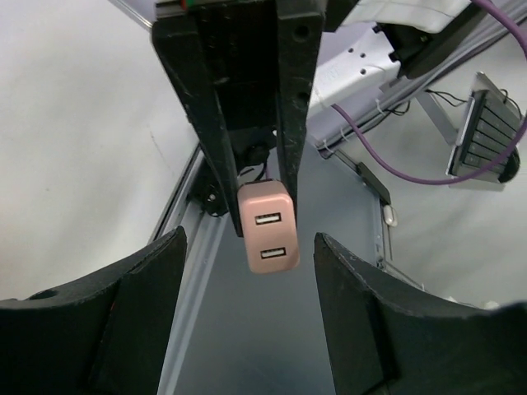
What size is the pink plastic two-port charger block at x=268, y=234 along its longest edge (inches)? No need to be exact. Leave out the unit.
2
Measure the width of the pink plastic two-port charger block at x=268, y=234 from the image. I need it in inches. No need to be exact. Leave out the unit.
1
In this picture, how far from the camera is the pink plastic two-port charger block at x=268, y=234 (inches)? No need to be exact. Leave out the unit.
6
